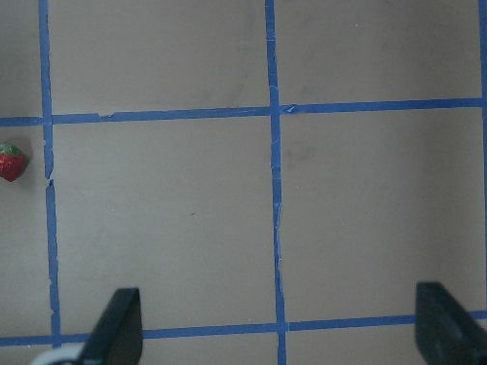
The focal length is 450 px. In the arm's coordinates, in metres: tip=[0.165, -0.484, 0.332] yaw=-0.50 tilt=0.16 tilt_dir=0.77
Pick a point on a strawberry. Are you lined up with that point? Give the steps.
Strawberry: at (7, 156)
Where the gripper would land: (242, 200)
Offset right in the picture ≈ -0.237 m
Offset up in the picture ≈ 0.053 m
Picture right, in the arm's axes = (cos(yaw), sin(yaw)) = (cos(-0.50), sin(-0.50)) = (0.878, -0.479)
Picture up, in the arm's axes = (-sin(yaw), cos(yaw)) = (0.479, 0.878)
Move = offset right × picture right + offset up × picture up = -0.237 × (0.878, -0.479) + 0.053 × (0.479, 0.878) = (-0.183, 0.160) m
New position = tip + move = (0.165, -0.484) + (-0.183, 0.160) = (-0.018, -0.324) m
Length of the move = √((-0.183)² + 0.160²) = 0.243 m
Lined up (within 0.02 m)? 0.243 ≥ 0.02, so no
